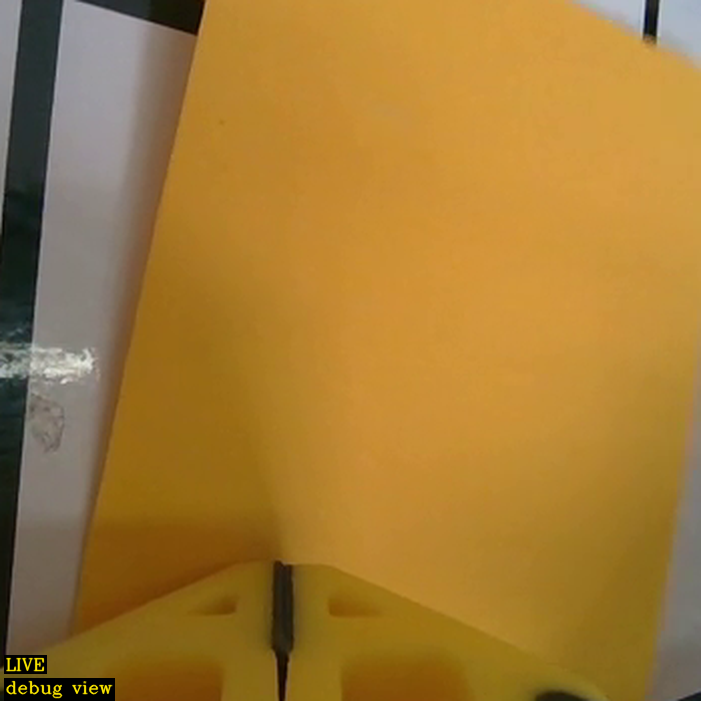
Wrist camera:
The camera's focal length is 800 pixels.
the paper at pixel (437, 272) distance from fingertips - 0.05 meters
